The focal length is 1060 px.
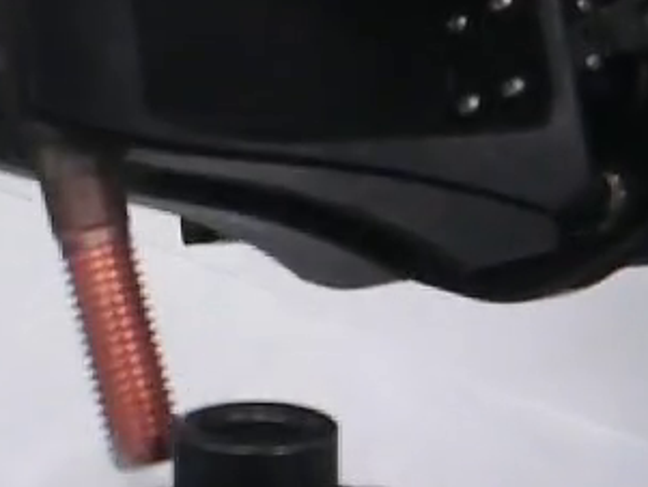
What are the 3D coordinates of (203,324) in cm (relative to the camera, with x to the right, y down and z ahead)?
(-8.1, 5.4, 70.9)

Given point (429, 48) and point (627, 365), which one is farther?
point (627, 365)

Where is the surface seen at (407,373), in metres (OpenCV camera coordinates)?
(0.057, 0.088, 0.723)

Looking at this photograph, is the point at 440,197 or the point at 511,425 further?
the point at 511,425

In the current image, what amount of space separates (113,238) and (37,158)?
0.63 inches

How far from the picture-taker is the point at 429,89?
159 mm

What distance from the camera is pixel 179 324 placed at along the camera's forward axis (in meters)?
0.701

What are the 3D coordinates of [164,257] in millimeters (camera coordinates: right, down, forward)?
(-118, 10, 777)

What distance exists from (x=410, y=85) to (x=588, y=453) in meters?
0.582

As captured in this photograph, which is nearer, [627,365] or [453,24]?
[453,24]

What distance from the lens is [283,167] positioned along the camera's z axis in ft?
0.496

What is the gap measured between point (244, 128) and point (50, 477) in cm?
43.6

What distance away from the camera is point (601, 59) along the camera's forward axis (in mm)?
161

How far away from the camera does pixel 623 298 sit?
69.0cm

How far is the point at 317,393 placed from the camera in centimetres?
67.4

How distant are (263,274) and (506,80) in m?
0.612

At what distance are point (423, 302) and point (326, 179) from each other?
58.6 centimetres

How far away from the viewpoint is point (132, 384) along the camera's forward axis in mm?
142

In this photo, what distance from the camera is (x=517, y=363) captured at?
2.394 feet

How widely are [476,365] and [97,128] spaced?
621 millimetres

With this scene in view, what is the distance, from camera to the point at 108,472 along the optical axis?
0.554 metres
